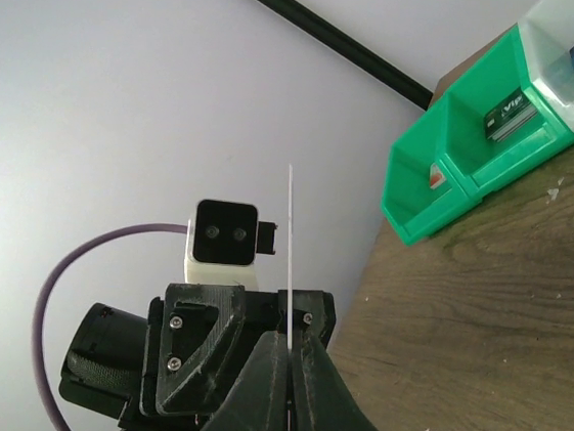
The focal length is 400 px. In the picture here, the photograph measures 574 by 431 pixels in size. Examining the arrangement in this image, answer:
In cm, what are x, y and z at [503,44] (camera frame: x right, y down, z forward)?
(26.7, -21.0, 48.8)

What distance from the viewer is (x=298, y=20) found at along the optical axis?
816 mm

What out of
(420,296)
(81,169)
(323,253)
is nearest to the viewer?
(420,296)

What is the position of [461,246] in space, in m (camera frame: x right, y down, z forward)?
(0.216, 0.038, 0.492)

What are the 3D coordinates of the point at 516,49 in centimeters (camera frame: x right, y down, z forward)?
(25.9, -18.7, 44.8)

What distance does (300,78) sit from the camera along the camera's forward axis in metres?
0.81

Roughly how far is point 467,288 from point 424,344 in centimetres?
8.3

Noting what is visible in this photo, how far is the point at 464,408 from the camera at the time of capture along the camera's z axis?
0.37 metres

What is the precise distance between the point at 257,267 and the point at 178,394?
527 mm

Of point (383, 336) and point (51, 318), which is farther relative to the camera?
point (51, 318)

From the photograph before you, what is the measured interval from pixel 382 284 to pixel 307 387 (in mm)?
577

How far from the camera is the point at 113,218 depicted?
654 mm

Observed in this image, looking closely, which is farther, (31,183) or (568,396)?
(31,183)

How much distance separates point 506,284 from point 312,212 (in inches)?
16.38

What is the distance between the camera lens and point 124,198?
664mm

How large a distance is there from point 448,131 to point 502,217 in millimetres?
126

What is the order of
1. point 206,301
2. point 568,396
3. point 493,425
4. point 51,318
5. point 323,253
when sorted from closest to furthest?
point 206,301 → point 568,396 → point 493,425 → point 51,318 → point 323,253

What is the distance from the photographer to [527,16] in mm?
460

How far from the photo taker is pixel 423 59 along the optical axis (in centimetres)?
81.2

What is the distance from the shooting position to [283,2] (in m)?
0.80

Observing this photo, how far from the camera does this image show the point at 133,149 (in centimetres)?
68.3

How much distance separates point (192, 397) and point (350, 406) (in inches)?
5.91
